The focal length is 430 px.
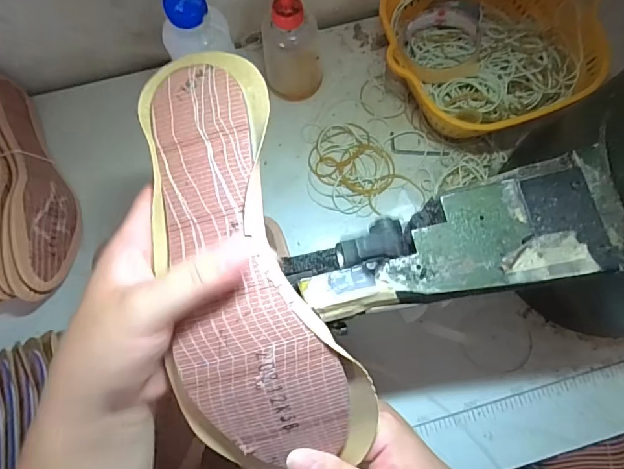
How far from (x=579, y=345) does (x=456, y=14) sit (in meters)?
0.367

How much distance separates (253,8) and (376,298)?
1.229 feet

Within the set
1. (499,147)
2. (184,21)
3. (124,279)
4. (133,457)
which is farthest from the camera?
(499,147)

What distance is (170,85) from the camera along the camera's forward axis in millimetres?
244

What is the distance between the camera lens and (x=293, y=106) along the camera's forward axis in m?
0.503

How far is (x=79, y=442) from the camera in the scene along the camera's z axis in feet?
0.717

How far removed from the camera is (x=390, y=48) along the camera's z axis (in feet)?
1.371

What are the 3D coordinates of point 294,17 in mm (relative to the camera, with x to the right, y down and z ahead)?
(-16, -203, 405)

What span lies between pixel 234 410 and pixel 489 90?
0.379 metres

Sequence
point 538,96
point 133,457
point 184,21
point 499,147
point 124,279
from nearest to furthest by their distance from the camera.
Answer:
1. point 124,279
2. point 133,457
3. point 184,21
4. point 538,96
5. point 499,147

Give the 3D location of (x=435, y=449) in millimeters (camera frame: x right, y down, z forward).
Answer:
(122, 211, 413)

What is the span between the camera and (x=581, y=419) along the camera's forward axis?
1.359ft

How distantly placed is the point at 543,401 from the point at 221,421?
34.5 cm

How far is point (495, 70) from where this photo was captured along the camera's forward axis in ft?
1.379

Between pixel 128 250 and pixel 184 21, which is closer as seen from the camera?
pixel 128 250

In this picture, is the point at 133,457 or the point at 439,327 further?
the point at 439,327

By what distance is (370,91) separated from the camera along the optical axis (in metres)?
0.498

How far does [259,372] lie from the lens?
222 millimetres

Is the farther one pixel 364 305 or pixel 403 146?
pixel 403 146

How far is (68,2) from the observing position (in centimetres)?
42.1

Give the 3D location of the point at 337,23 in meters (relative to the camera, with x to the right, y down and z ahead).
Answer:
(0.031, -0.253, 0.518)

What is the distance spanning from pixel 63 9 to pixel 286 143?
248mm

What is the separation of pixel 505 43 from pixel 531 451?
41.4 centimetres
